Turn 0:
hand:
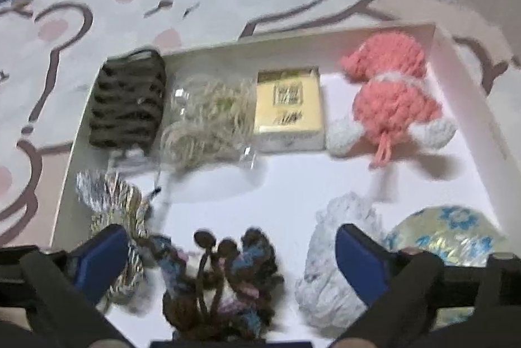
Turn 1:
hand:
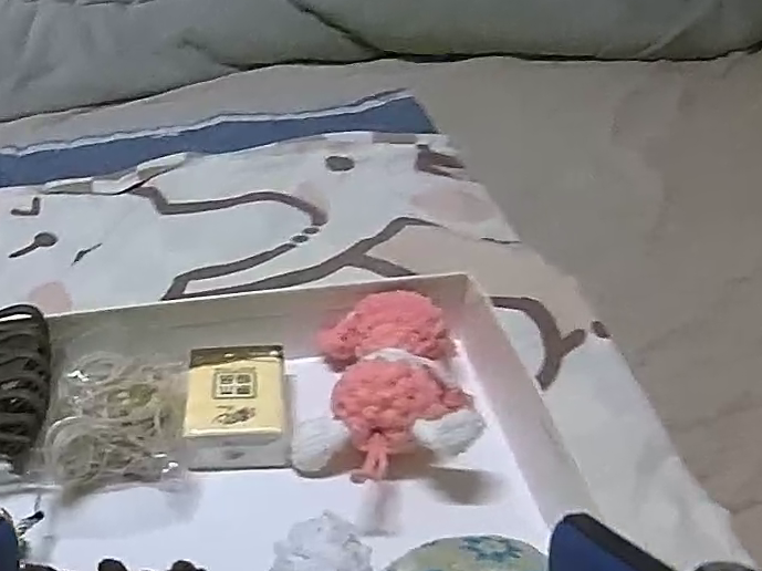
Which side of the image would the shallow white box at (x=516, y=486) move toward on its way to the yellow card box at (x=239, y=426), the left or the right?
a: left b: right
a
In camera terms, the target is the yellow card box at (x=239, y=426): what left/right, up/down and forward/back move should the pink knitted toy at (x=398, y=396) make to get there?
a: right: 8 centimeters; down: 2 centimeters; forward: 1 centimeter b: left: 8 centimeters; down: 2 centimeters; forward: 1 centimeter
b
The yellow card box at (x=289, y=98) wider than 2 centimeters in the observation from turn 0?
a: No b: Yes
b
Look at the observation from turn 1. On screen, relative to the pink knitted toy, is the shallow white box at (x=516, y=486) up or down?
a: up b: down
b
